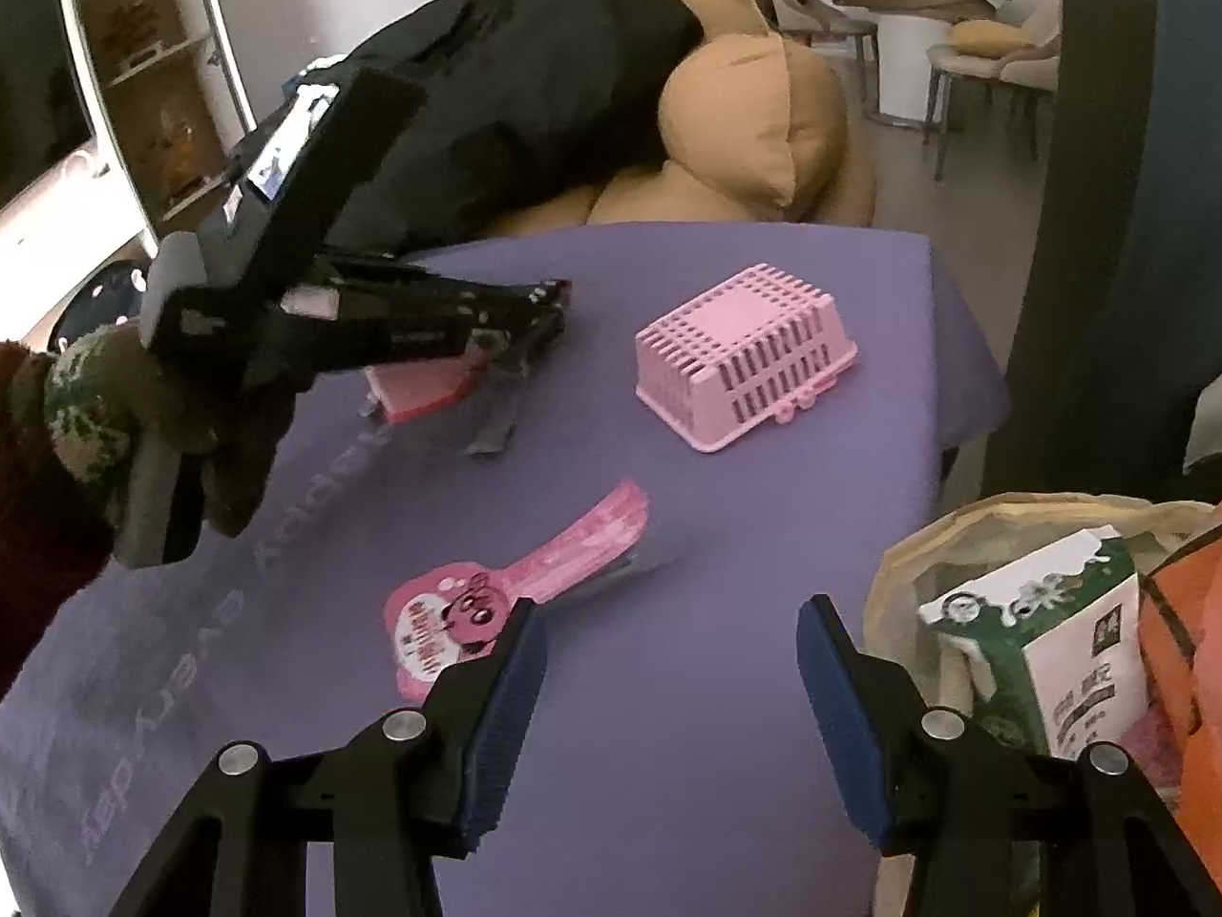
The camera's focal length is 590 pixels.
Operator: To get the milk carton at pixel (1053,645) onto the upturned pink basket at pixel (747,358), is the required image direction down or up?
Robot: up
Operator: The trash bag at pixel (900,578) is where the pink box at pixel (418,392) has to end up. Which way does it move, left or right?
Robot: right
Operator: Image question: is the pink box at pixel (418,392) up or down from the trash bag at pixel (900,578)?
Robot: up
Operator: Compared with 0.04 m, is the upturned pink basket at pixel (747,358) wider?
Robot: yes
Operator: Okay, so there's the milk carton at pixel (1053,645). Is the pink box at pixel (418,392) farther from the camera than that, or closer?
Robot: farther
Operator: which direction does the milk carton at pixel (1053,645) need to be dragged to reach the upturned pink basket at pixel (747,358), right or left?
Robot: left
